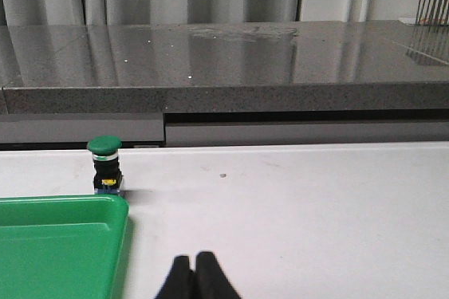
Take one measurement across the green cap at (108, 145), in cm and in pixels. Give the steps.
Real size ≈ 3.7 cm
Endpoints: (87, 145), (121, 145)
Size in the image = 121 - 87 = 34 px
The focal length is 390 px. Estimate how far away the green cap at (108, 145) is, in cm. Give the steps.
Distance from the camera = focal length × real size / size in the image = 390 × 3.7 / 34 = 42.4 cm
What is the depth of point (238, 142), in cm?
61.1
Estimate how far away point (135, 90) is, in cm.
55.2
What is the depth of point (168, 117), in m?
0.59
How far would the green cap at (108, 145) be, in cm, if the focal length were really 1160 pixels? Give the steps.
Distance from the camera = focal length × real size / size in the image = 1160 × 3.7 / 34 = 126.2 cm
